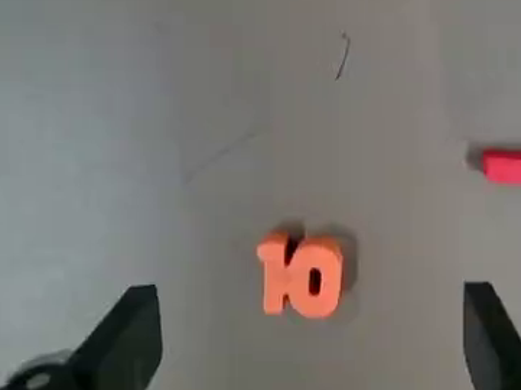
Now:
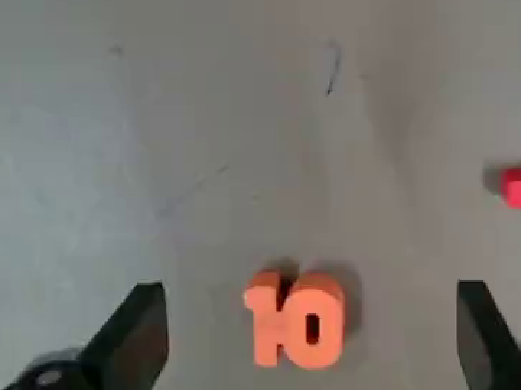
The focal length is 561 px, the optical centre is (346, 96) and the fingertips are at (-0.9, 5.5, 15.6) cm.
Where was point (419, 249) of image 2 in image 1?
[409, 215]
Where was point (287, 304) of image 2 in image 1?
[294, 258]
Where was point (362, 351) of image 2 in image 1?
[358, 302]
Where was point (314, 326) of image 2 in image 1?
[316, 279]
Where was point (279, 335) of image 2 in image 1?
[285, 287]
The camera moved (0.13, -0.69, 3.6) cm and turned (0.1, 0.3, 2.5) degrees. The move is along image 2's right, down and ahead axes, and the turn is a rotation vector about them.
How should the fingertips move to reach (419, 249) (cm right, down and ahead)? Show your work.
In image 1: (409, 215)
Lens distortion: small
Corrected for the turn = (409, 215) rotated by (-0.1, -0.3, -2.5) degrees = (411, 213)
Parallax in y = 213 - 249 = -36 px
Pixels from centre = 213 - 96 = 117 px
Depth = (focal length · move down - pixels from centre · move ahead) / parallax = (561 · (-0.69) - 117 · 3.6) / (-36) = (-387.09 - 421.2) / (-36) = -808.29 / (-36) = 22.5 cm
Right of the camera = (x - centre x) · depth / focal length = (419 - 346) · 22.5 / 561 = 2.9 cm
Down from the camera = (y - centre y) · depth / focal length = (249 - 96) · 22.5 / 561 = 6.1 cm
From the fingertips = (right, down, depth) - fingertips = (2.9, 6.1, 22.5) - (-0.9, 5.5, 15.6) = (3.8, 0.6, 6.9) cm
If I closed now, would that point be between the fingertips? no
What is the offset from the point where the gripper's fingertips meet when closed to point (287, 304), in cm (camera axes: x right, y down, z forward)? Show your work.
In image 1: (294, 258)
Lens distortion: small
Corrected for the turn = (294, 258) rotated by (-0.1, -0.3, -2.5) degrees = (298, 261)
Parallax in y = 261 - 304 = -43 px
Pixels from centre = 261 - 96 = 165 px
Depth = (focal length · move down - pixels from centre · move ahead) / parallax = (561 · (-0.69) - 165 · 3.6) / (-43) = (-387.09 - 594) / (-43) = -981.09 / (-43) = 22.8 cm
Right of the camera = (x - centre x) · depth / focal length = (287 - 346) · 22.8 / 561 = -2.4 cm
Down from the camera = (y - centre y) · depth / focal length = (304 - 96) · 22.8 / 561 = 8.5 cm
From the fingertips = (right, down, depth) - fingertips = (-2.4, 8.5, 22.8) - (-0.9, 5.5, 15.6) = (-1.5, 3.0, 7.2) cm
If I closed now, would that point be between the fingertips? no
